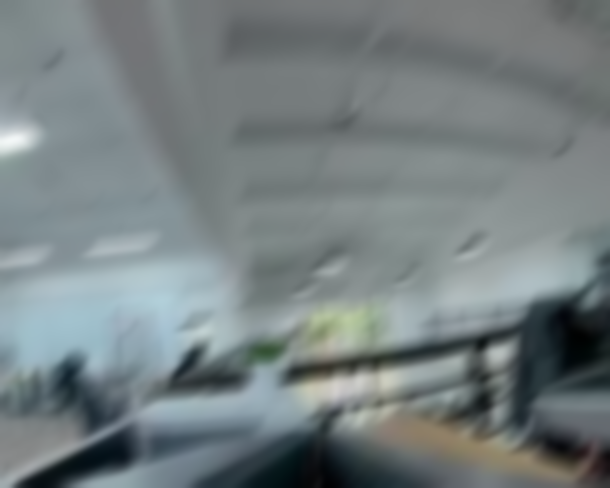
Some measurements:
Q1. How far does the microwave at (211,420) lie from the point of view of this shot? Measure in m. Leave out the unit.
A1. 0.62

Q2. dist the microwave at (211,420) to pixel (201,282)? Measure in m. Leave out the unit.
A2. 6.28

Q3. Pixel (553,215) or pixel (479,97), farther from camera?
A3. pixel (553,215)

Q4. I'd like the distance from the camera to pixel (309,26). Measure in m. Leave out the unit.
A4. 2.68

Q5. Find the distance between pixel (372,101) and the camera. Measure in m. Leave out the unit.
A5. 3.87

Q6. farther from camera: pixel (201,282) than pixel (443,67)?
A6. Yes

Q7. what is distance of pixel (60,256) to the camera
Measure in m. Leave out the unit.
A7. 5.73

